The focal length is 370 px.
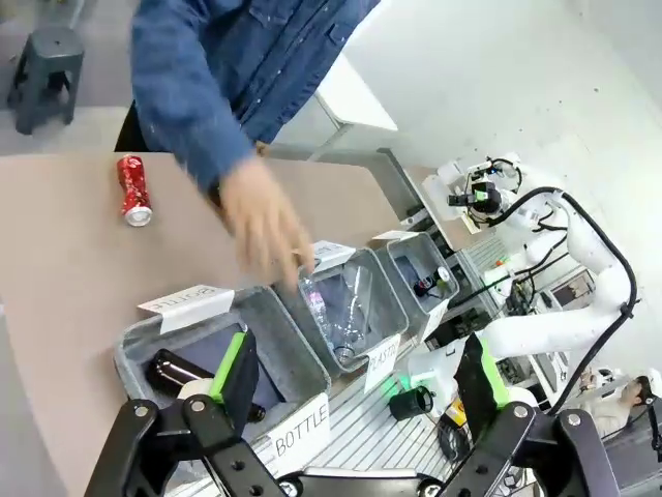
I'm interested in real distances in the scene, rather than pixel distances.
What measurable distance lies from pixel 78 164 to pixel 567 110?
13.263 ft

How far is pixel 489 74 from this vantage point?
3.458 m

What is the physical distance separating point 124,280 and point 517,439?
57.7 cm

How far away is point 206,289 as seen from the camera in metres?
0.573

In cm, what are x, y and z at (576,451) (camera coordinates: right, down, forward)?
(5.9, 4.6, 7.2)

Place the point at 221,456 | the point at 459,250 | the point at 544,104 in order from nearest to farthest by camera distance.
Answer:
the point at 221,456, the point at 459,250, the point at 544,104

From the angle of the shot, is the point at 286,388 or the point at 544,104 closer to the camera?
the point at 286,388

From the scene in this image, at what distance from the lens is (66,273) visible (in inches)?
17.86

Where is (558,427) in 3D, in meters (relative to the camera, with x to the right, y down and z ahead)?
(0.060, 0.044, 0.083)

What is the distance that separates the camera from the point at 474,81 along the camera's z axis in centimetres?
358.6

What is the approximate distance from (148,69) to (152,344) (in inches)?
15.78

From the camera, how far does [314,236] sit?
93.6 cm

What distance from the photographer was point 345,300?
80.4 centimetres

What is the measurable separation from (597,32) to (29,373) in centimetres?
457.8

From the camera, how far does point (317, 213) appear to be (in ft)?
3.290

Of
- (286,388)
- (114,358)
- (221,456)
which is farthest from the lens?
(286,388)

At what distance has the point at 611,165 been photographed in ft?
9.598

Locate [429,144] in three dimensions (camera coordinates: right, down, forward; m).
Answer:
(1.054, -1.419, 4.079)

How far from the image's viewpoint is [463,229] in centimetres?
243.2

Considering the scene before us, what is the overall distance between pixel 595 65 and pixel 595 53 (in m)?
0.141

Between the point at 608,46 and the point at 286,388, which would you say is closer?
the point at 286,388

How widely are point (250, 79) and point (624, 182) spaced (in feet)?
12.284
